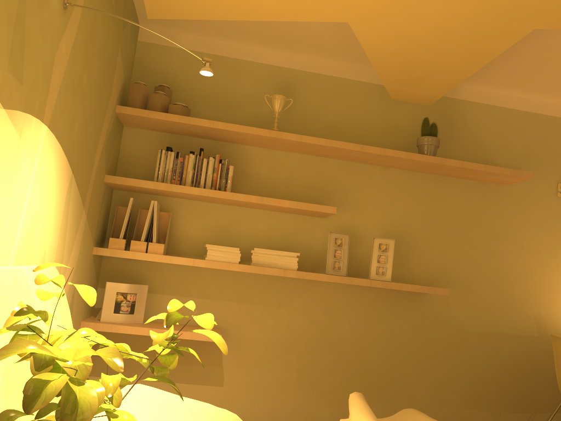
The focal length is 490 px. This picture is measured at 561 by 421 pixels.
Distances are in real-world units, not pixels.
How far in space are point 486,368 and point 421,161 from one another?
1470 millimetres

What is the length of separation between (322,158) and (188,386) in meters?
1.66

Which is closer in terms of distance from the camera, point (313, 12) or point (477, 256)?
point (313, 12)

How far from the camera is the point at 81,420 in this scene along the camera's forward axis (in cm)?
61

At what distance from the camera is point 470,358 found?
324cm

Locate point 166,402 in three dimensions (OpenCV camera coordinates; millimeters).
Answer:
(-328, 555, 1403)

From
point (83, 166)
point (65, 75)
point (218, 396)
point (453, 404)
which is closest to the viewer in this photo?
point (65, 75)

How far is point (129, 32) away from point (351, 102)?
147 cm

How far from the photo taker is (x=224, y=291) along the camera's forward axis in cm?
302

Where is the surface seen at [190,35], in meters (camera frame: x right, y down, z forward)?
(-0.58, -1.13, 3.15)

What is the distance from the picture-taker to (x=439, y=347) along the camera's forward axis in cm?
321

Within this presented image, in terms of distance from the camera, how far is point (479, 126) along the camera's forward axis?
3.42 m

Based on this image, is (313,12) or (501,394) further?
(501,394)

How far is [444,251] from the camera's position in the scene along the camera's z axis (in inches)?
129

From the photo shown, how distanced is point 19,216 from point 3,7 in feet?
2.03

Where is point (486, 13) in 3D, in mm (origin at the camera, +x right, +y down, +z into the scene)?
(879, -840, 2071)

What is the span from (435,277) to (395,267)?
0.96 feet

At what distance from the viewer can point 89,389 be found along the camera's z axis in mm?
647

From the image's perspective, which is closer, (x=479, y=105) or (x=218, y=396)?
(x=218, y=396)

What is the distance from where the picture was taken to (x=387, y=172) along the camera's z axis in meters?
3.27

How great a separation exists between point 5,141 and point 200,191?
1441mm

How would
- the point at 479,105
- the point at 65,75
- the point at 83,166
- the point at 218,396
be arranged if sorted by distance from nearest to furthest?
the point at 65,75, the point at 83,166, the point at 218,396, the point at 479,105

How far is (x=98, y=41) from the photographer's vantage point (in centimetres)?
217
